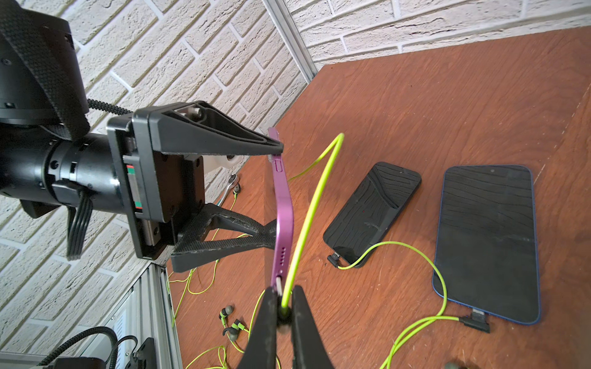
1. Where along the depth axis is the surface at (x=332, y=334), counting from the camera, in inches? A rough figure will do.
About 9 inches
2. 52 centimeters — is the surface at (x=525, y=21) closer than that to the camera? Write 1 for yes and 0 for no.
1
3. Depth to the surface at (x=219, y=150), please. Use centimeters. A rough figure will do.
About 13 centimeters
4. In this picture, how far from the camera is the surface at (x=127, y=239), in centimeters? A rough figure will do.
About 53 centimeters
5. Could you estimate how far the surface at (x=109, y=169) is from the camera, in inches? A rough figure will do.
About 6 inches
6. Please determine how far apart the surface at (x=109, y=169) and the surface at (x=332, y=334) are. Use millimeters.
About 261 millimeters
